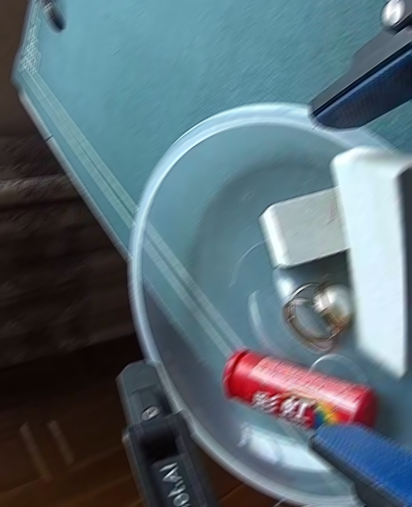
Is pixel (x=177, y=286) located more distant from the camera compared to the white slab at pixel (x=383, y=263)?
Yes
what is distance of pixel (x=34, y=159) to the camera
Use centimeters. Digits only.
78.8
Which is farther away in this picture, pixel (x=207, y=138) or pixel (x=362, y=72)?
pixel (x=207, y=138)
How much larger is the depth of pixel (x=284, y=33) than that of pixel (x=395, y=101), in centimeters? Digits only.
8.7
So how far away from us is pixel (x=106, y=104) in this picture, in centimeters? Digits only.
31.6
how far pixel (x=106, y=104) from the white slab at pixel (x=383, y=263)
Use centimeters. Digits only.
28.0
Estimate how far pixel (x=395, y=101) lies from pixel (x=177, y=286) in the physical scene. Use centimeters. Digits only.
22.1
